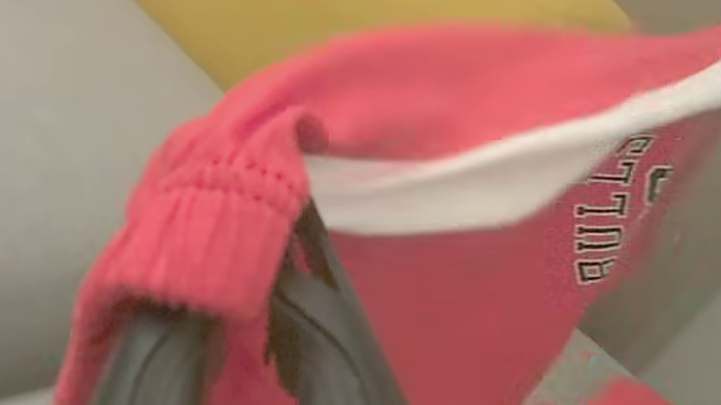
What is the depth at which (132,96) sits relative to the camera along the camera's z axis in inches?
30.97

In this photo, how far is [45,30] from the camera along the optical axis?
32.21 inches

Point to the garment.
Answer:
[458, 257]

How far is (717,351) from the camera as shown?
1170mm

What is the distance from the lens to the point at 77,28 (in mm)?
863

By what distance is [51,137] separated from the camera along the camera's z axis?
0.643 m

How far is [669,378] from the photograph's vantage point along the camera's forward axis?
121.7cm
